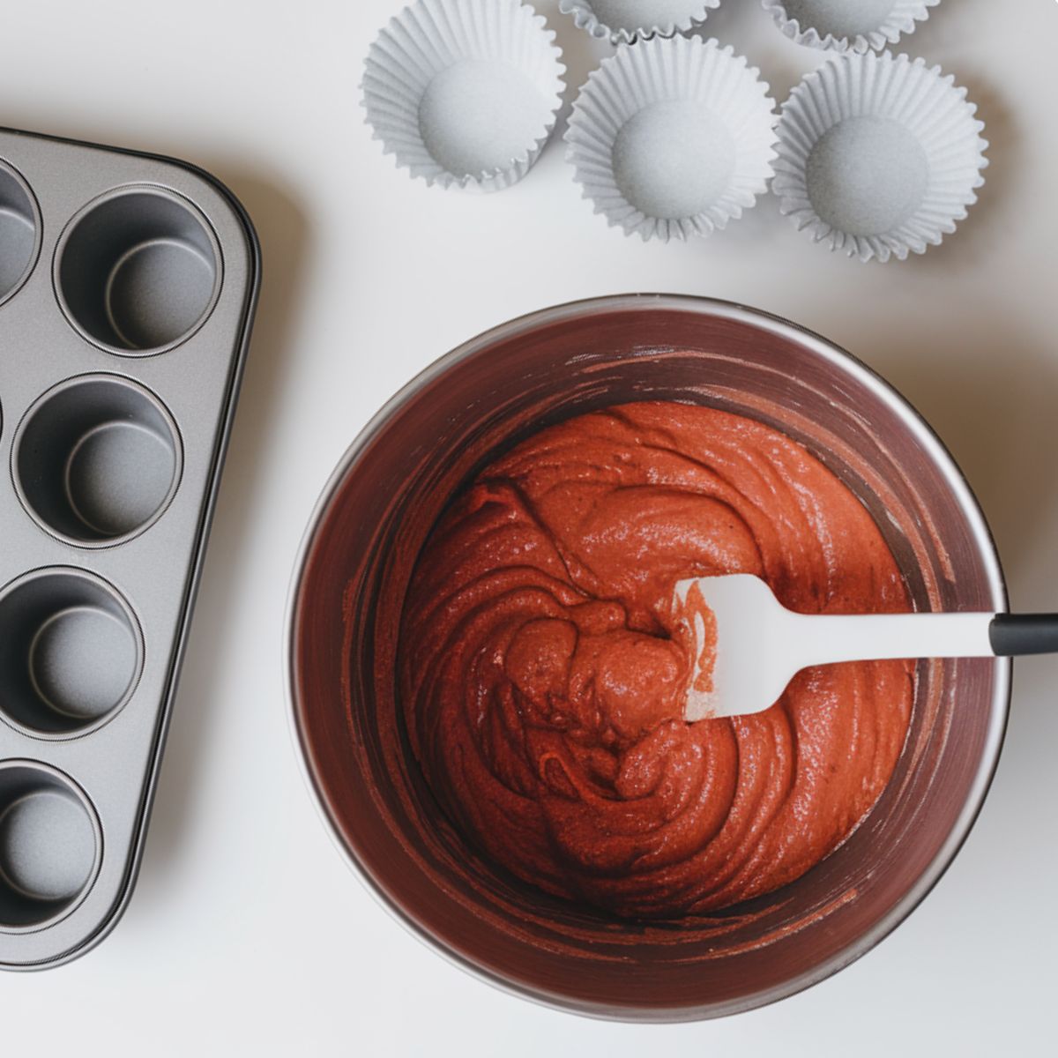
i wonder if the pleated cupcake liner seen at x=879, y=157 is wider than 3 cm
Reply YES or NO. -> YES.
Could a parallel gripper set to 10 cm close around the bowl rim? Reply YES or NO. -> NO.
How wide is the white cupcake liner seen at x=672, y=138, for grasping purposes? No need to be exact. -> The breadth of the white cupcake liner seen at x=672, y=138 is about 8 cm.
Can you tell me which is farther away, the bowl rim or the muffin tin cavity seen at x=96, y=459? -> Between the muffin tin cavity seen at x=96, y=459 and the bowl rim, the one that lies farther from the camera is the muffin tin cavity.
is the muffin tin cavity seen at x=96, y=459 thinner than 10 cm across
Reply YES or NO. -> YES.
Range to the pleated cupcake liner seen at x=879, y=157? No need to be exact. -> Measured from the camera, the pleated cupcake liner seen at x=879, y=157 is 57 cm away.
